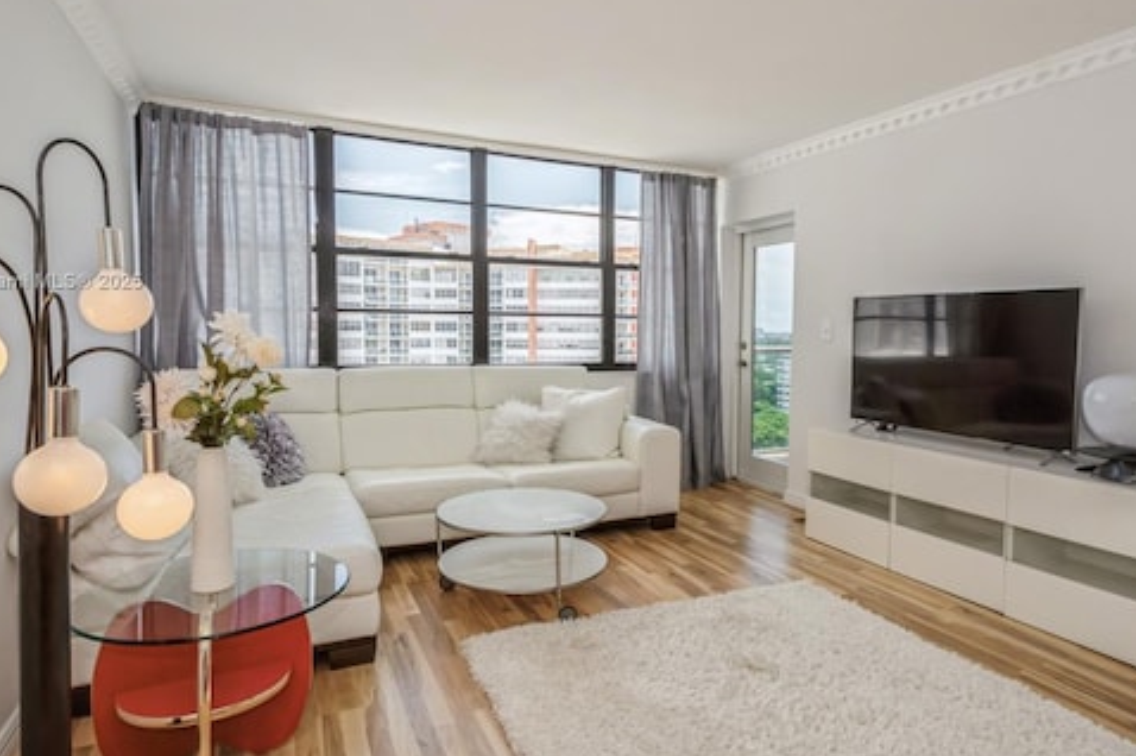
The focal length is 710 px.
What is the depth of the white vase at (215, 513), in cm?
186.2
